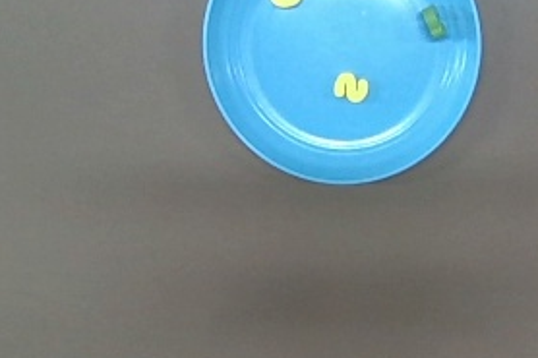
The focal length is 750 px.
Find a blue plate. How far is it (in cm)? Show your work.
Position in the image: (341, 84)
Opposite edges: (204, 43), (480, 43)
Apparent size = 480 - 204 = 276 px
True size ~ 19.8 cm
Distance = focal length * true size / apparent size = 750 * 19.8 / 276 = 53.8 cm
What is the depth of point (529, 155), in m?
0.575
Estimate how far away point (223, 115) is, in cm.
54.3
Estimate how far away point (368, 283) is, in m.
0.598
